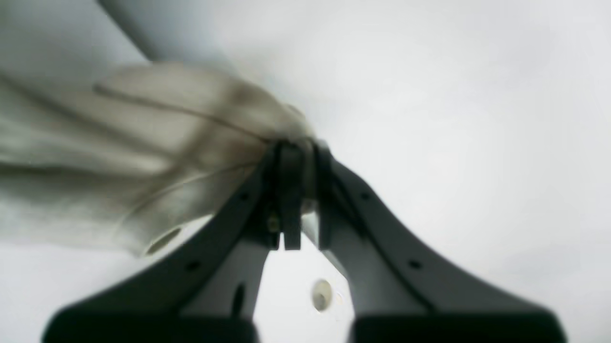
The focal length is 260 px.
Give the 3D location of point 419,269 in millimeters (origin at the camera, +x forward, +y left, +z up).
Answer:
(57, -25, -21)

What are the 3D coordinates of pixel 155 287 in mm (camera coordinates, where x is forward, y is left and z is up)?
(52, 30, -23)

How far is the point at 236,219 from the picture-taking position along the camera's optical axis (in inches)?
2.94

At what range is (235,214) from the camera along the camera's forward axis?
7.7cm

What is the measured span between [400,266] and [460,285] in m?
0.012

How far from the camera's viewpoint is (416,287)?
52mm

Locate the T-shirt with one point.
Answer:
(144,143)

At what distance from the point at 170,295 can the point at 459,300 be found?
0.180ft

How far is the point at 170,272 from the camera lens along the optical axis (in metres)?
0.056

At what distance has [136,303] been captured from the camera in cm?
4.7

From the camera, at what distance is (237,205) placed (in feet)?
0.265

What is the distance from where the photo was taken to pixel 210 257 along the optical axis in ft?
0.201

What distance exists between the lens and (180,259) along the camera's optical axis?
0.061 metres
